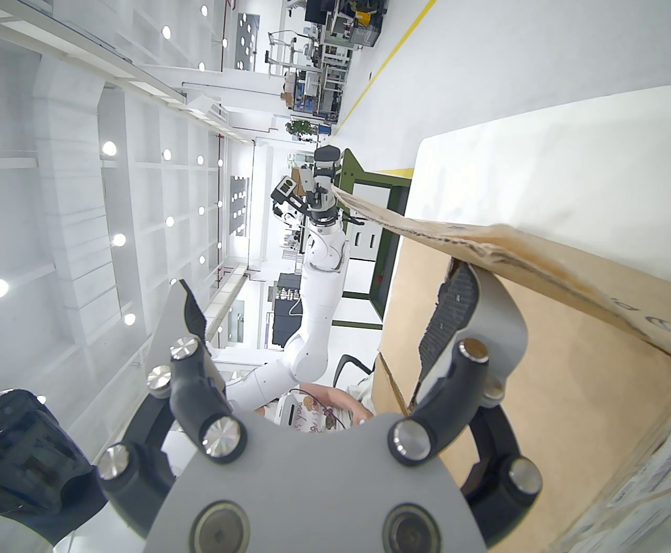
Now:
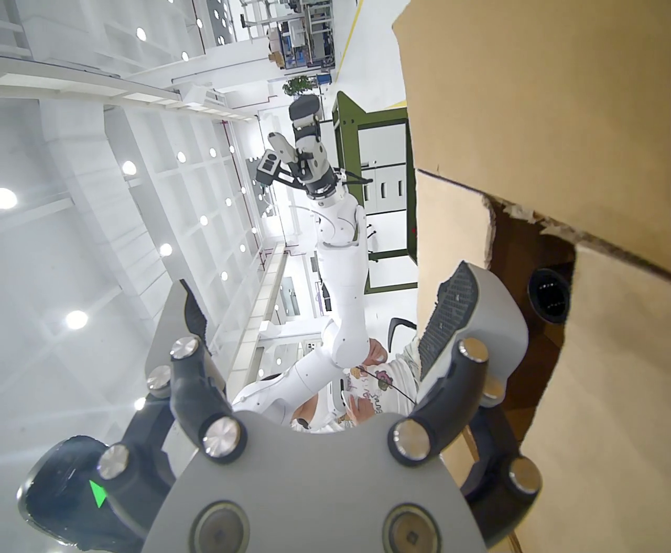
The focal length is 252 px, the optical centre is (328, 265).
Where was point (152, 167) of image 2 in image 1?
[133, 155]
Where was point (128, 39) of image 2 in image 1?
[152, 32]
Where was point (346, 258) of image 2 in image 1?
[327, 281]
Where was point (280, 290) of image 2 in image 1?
[228, 312]
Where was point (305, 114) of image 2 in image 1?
[327, 159]
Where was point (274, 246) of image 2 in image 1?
[235, 266]
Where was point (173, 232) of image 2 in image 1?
[133, 225]
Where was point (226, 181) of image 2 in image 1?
[205, 191]
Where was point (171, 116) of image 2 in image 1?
[169, 114]
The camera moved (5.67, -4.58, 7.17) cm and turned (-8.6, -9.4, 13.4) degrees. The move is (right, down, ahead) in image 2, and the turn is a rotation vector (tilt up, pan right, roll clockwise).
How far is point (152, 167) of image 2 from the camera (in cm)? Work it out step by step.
Same point in image 1: (133, 155)
Lens distortion: too large to triangulate
Depth by eye ≈ 468.9 cm
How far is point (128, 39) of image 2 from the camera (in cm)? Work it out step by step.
Same point in image 1: (152, 32)
Lens distortion: too large to triangulate
Depth by eye ≈ 405.3 cm
